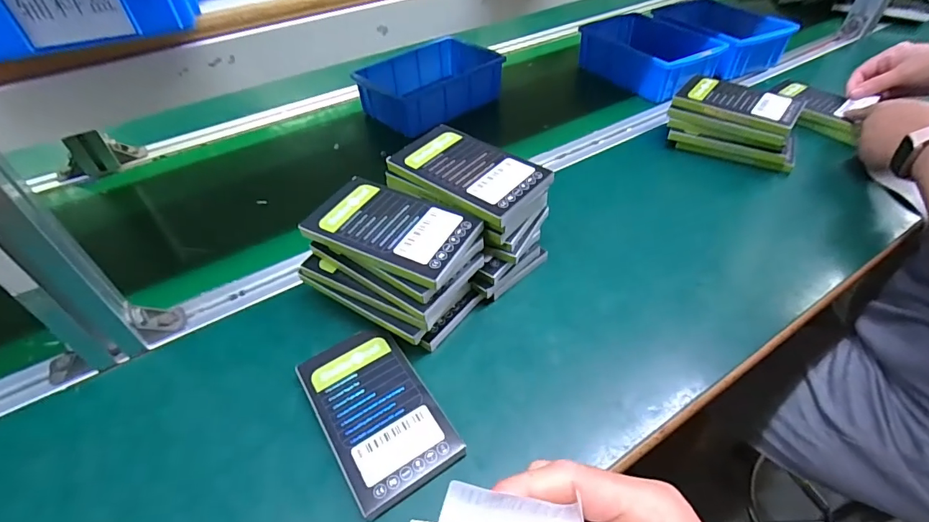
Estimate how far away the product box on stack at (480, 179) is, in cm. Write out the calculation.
Edge pixels: (407, 145), (530, 214)
Real span ≈ 12.7 cm
Span in pixels = √((530 − 407)² + (214 − 145)²) = 141 px
Focal length ≈ 450 px
Depth = focal length × real span / span in pixels = 450 × 12.7 / 141 = 40.5 cm
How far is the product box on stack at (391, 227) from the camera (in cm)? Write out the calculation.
Edge pixels: (317, 208), (466, 262)
Real span ≈ 13.2 cm
Span in pixels = √((466 − 317)² + (262 − 208)²) = 158 px
Depth = focal length × real span / span in pixels = 450 × 13.2 / 158 = 37.6 cm
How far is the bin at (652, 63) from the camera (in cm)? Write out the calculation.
Edge pixels: (579, 29), (712, 75)
Real span ≈ 22.7 cm
Span in pixels = √((712 − 579)² + (75 − 29)²) = 141 px
Depth = focal length × real span / span in pixels = 450 × 22.7 / 141 = 72.4 cm
